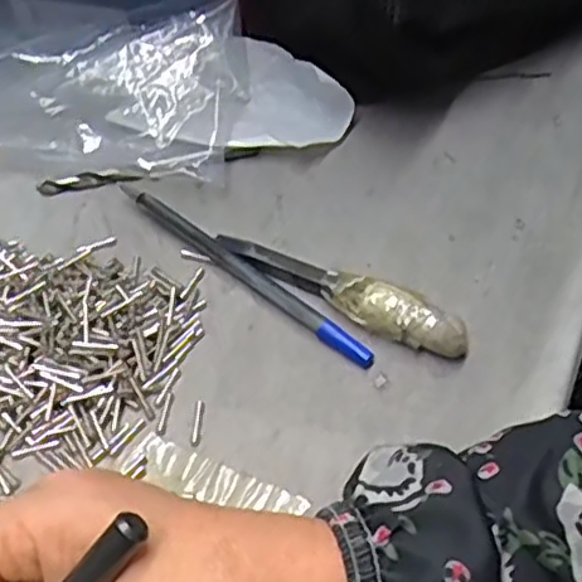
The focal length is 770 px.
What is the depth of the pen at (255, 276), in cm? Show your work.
Edges: (121, 184), (372, 364)
Real size across the line of sight ≈ 13.0 cm
Apparent size = √((372 - 121)² + (364 - 184)²) = 309 px
Distance from the camera = focal length × real size / apparent size = 770 × 13.0 / 309 = 32.4 cm
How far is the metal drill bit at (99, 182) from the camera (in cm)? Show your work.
Edges: (38, 191), (149, 172)
Real size across the line of sight ≈ 5.2 cm
Apparent size = √((149 - 38)² + (191 - 172)²) = 113 px
Distance from the camera = focal length × real size / apparent size = 770 × 5.2 / 113 = 35.4 cm
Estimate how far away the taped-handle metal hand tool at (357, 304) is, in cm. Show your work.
Edges: (216, 238), (467, 333)
Real size across the line of sight ≈ 10.9 cm
Apparent size = √((467 - 216)² + (333 - 238)²) = 268 px
Distance from the camera = focal length × real size / apparent size = 770 × 10.9 / 268 = 31.3 cm
